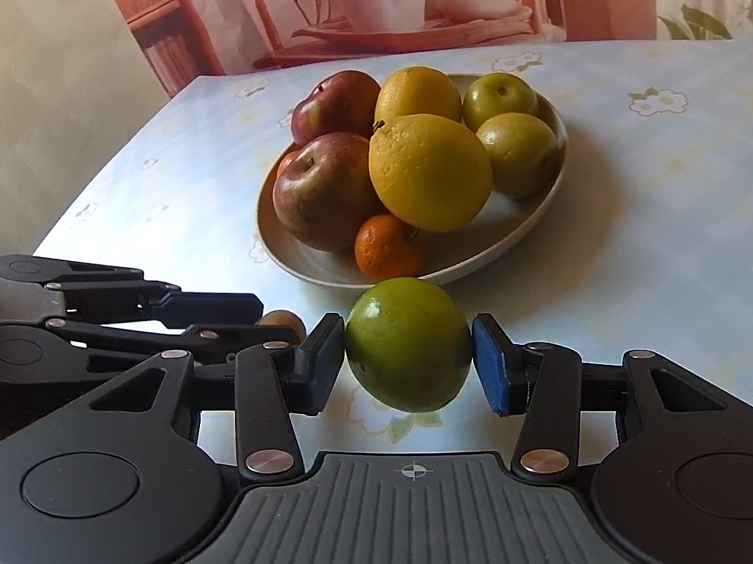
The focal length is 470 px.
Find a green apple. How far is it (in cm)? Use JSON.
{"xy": [407, 345], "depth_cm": 12.8}
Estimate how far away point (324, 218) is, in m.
0.238
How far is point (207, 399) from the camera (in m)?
0.085
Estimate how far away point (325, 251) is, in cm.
25.6
